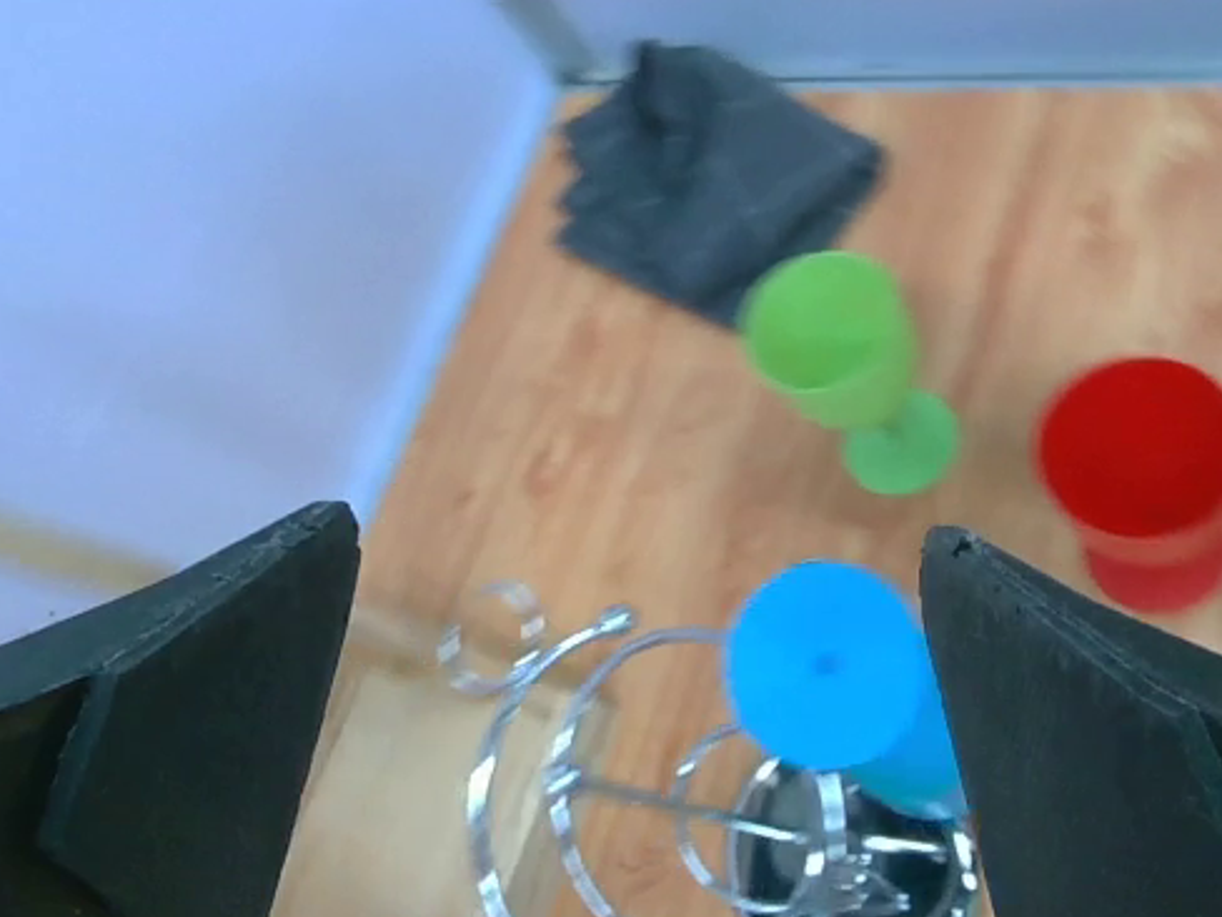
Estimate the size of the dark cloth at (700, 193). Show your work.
Real span: about 19.5 cm
Edges: (651, 292), (760, 75)
Apparent span = sqrt((760 - 651)^2 + (292 - 75)^2) = 243 px
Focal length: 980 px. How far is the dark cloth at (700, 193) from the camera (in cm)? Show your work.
Distance = focal length * real span / apparent span = 980 * 19.5 / 243 = 78.6 cm
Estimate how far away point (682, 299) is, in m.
0.729
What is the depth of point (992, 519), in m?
0.587
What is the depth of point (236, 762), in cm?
10.8
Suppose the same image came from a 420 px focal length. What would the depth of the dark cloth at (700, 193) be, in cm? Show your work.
Distance = focal length * real span / apparent span = 420 * 19.5 / 243 = 33.7 cm
